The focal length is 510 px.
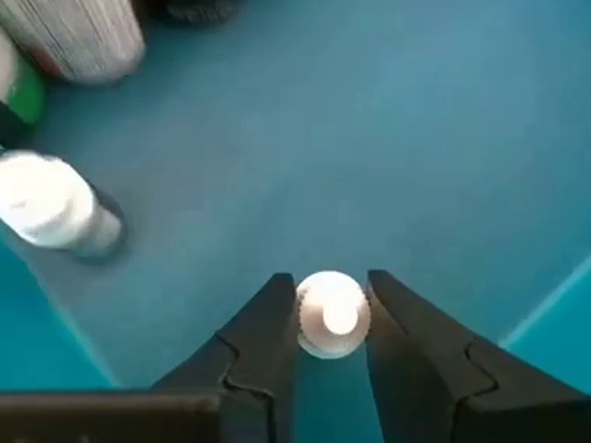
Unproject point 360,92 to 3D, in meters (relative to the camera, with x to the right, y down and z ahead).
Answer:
(0.020, -0.039, 0.153)

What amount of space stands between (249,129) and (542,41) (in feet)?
0.33

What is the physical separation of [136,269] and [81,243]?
0.03m

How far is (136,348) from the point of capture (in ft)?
0.44

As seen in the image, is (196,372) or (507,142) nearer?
(196,372)

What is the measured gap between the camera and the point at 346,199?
148 mm

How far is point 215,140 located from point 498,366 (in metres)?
0.10

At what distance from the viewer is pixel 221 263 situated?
0.462 feet

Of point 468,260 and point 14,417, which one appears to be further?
point 468,260

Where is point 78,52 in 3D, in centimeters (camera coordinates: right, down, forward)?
(-5.4, -4.2, 12.3)

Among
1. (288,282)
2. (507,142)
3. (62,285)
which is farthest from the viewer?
(507,142)

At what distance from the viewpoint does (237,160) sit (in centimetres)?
14.5

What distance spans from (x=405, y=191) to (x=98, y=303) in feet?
0.30

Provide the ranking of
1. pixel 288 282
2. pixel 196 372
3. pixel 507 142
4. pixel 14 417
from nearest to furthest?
pixel 14 417 → pixel 196 372 → pixel 288 282 → pixel 507 142

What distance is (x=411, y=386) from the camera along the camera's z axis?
7.3 cm

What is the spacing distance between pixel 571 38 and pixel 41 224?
16.8 centimetres

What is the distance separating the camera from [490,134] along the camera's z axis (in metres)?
0.16

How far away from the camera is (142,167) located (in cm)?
14.2

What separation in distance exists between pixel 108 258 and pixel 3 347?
0.116 feet

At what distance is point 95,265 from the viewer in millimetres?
137

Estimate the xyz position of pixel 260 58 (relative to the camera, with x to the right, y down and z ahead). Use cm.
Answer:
(-1.1, -4.9, 15.1)

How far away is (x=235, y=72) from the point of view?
0.15m
